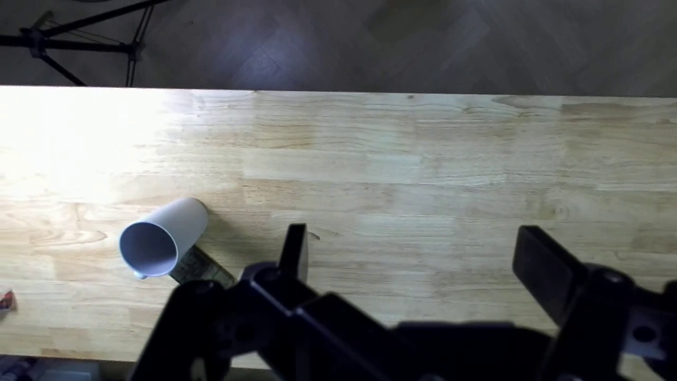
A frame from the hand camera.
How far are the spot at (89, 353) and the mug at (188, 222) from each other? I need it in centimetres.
41.9 cm
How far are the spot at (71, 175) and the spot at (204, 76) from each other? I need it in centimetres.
72.0 cm
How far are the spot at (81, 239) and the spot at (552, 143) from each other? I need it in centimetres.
79.0 cm
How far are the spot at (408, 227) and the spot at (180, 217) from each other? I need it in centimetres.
35.2 cm
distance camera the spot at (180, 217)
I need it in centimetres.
56.8 cm
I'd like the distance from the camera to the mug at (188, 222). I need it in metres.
0.576 m
